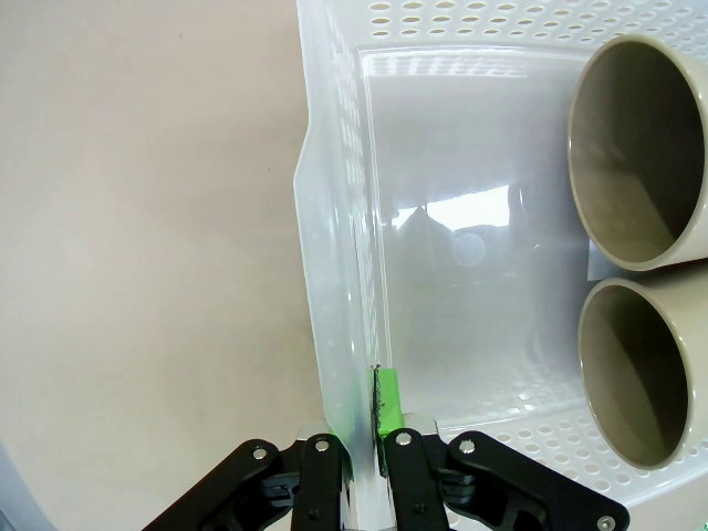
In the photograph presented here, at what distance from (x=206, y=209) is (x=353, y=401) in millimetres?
125

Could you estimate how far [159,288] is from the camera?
198mm

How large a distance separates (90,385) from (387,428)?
208mm

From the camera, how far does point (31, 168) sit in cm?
18.0

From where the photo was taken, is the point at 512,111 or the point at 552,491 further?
the point at 512,111

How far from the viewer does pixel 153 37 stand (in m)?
0.163

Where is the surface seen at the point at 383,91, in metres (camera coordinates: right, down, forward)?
(0.017, -0.084, 0.172)

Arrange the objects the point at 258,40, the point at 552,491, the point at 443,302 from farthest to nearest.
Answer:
the point at 443,302
the point at 258,40
the point at 552,491

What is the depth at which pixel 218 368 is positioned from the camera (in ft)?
0.690

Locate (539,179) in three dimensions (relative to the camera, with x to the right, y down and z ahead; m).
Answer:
(0.097, -0.047, 0.181)

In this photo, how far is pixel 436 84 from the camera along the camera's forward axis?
0.170 metres

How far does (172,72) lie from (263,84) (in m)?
0.049

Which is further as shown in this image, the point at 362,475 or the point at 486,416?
the point at 486,416

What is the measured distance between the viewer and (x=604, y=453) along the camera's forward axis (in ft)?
0.573

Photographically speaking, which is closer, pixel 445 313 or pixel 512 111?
pixel 512 111

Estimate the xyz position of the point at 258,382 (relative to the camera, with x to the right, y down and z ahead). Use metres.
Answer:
(-0.048, 0.059, 0.212)

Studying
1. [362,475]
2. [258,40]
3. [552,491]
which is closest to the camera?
[552,491]

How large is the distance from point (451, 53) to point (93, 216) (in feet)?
0.662

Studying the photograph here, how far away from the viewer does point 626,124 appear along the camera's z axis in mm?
146

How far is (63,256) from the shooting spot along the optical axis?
194 millimetres

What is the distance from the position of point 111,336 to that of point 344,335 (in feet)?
0.564

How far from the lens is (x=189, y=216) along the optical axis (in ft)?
0.618

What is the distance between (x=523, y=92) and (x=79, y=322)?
0.277m
